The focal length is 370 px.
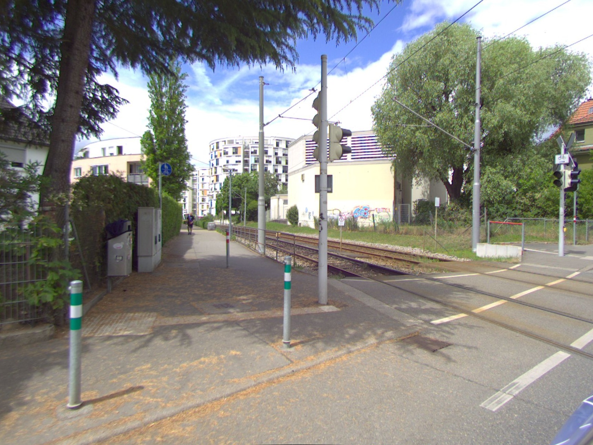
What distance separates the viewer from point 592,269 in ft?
33.1

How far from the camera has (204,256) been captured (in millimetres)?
11476

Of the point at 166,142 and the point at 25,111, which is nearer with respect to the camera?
the point at 25,111

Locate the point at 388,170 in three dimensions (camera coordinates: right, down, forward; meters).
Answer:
(9.53, -5.23, 38.05)

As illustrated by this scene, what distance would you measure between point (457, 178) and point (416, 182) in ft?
12.2

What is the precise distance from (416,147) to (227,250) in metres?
21.8

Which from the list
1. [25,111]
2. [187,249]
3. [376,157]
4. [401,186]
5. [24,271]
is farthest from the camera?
[401,186]

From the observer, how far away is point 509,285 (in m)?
7.92

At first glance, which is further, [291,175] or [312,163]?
[291,175]

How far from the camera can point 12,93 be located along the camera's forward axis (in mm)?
4669

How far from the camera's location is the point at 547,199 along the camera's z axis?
25486mm

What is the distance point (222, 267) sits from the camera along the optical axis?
9113 millimetres

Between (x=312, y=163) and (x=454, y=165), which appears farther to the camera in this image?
(x=312, y=163)

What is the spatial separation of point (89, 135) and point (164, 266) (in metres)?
3.40

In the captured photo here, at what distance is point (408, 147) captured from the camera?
101 feet

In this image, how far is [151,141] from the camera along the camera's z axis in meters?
39.3

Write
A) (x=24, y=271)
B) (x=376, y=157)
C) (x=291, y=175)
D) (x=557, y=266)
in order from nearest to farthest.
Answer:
(x=24, y=271) → (x=557, y=266) → (x=376, y=157) → (x=291, y=175)

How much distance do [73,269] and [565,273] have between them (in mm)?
11113

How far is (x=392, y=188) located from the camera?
124 ft

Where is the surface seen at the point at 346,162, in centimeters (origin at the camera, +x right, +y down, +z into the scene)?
(543, -630, 3987)

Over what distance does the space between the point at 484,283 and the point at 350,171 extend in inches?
1270

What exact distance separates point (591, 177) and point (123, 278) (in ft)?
92.3

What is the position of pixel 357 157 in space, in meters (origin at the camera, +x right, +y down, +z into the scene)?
(7.17, -7.34, 43.20)
